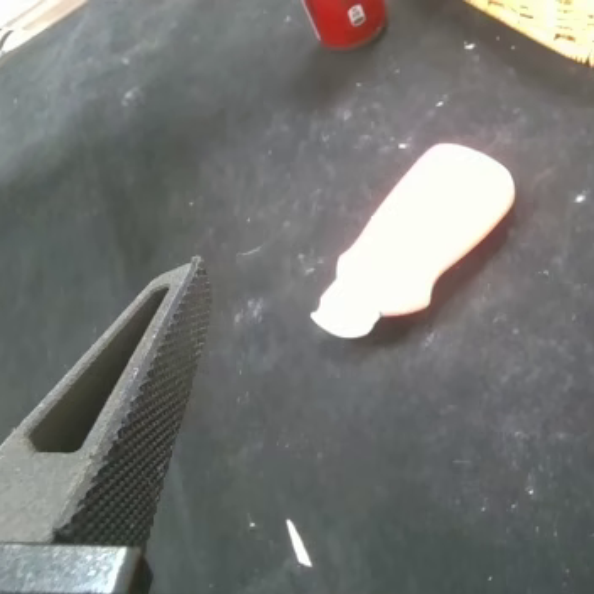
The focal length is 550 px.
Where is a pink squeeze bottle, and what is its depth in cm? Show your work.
Location: (431, 221)
Edge pixels: (334, 334), (489, 156)
Span in pixels = √((489 - 334)² + (334 - 156)²) = 236 px
Real span ≈ 12.0 cm
Depth = focal length · real span / span in pixels = 550 · 12.0 / 236 = 28.0 cm
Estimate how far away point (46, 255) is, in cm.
40.6
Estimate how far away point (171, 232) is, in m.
0.37
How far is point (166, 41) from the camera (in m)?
0.52
